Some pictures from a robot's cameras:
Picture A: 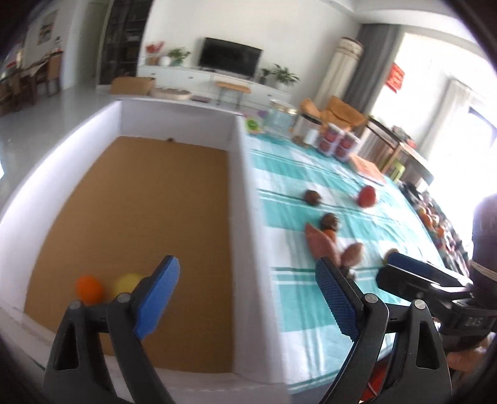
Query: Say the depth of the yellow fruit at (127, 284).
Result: about 6.8 in
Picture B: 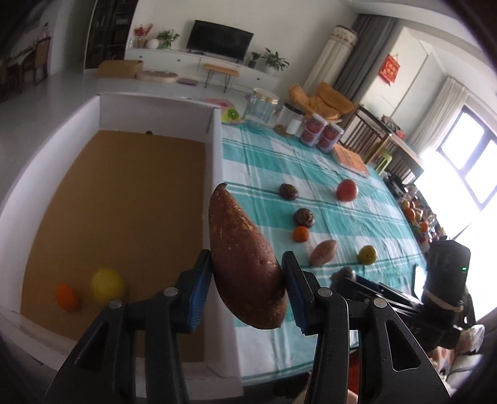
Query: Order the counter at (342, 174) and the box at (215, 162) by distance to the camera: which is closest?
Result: the box
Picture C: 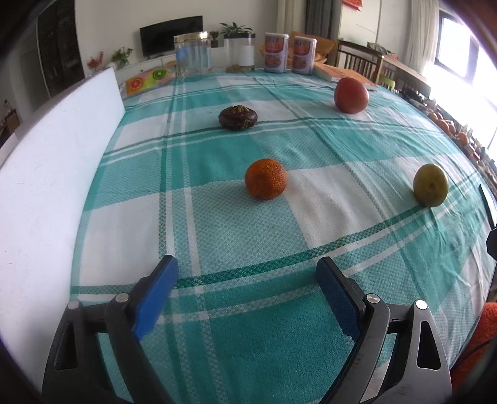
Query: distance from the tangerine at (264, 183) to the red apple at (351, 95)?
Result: about 9.7 in
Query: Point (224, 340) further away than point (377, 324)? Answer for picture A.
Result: yes
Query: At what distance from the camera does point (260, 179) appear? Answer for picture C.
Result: about 5.3 in
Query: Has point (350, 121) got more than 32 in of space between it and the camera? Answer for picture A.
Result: yes
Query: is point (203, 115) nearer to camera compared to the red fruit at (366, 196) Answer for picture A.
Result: yes
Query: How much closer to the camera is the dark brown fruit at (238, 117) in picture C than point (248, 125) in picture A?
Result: 13.9 in
